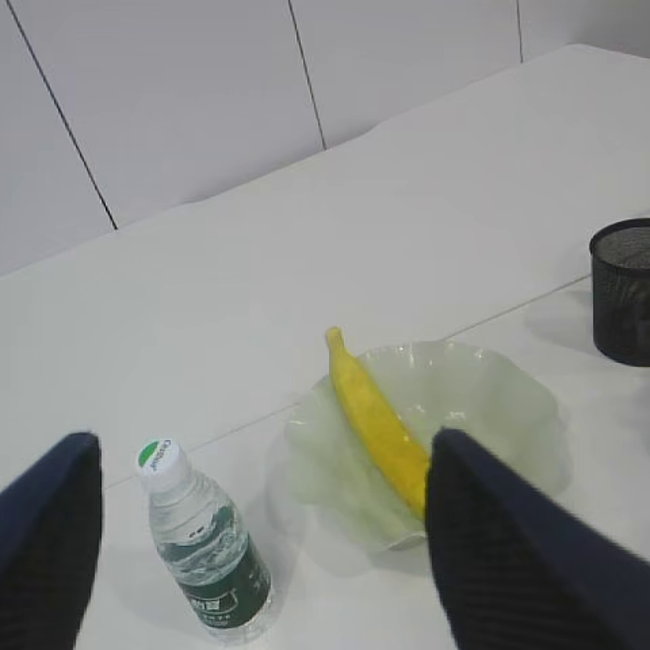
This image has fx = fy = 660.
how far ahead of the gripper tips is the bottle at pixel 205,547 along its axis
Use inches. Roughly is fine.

about 10 inches

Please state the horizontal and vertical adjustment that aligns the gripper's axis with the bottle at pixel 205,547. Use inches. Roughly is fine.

left by 1 inch; down by 9 inches

